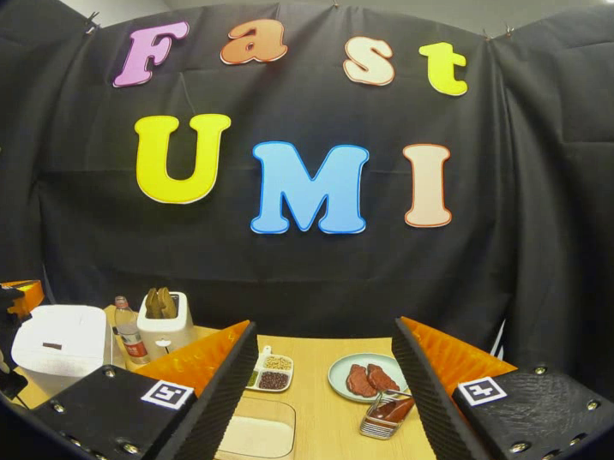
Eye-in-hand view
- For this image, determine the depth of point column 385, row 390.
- 502 mm
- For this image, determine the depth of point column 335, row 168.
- 825 mm
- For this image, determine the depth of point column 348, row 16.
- 782 mm
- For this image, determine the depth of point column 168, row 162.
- 777 mm
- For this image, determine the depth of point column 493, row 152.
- 853 mm
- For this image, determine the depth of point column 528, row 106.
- 704 mm
